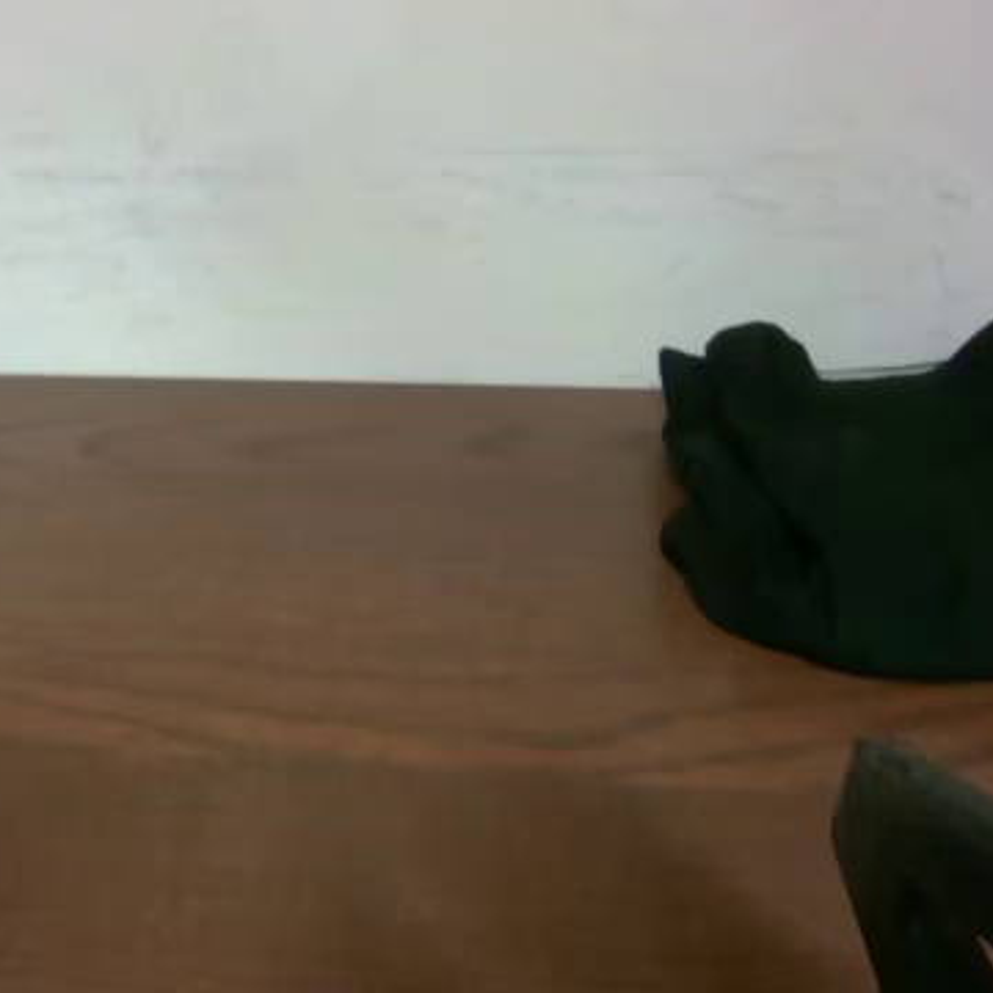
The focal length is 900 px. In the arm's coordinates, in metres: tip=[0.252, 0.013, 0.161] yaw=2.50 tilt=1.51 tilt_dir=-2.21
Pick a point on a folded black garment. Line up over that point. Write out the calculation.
Folded black garment: pixel (977, 539)
Spot straight below the gripper: below the picture
Error right in the picture ≈ 0.245 m
Error up in the picture ≈ 0.259 m
Picture right, in the arm's axes = (cos(yaw), sin(yaw)) = (cos(2.50), sin(2.50)) = (-0.801, 0.598)
Picture up, in the arm's axes = (-sin(yaw), cos(yaw)) = (-0.598, -0.801)
Move = error right · picture right + error up · picture up = 0.245 · (-0.801, 0.598) + 0.259 · (-0.598, -0.801) = (-0.351, -0.061) m
Goal = tip + move = (0.252, 0.013) + (-0.351, -0.061) = (-0.099, -0.048) m
Distance to move = √((-0.351)² + (-0.061)²) = 0.356 m
Lined up to begin with (within 0.02 m)? 0.356 ≥ 0.02, so no
